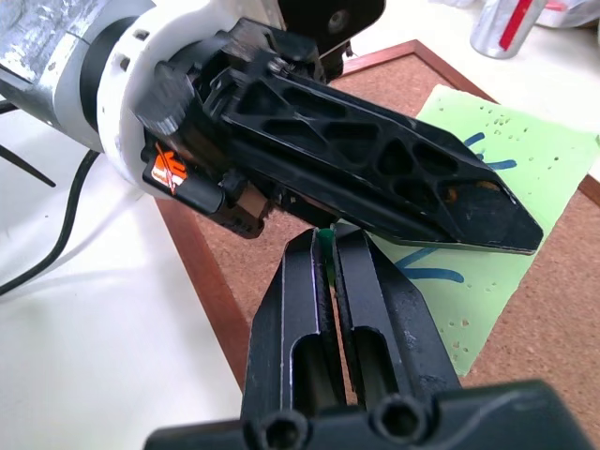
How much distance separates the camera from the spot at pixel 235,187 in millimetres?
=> About 97 millimeters
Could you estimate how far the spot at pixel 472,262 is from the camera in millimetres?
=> About 95 millimeters
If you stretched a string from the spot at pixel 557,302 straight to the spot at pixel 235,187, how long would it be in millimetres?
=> About 241 millimeters
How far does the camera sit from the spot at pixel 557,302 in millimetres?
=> About 238 millimeters
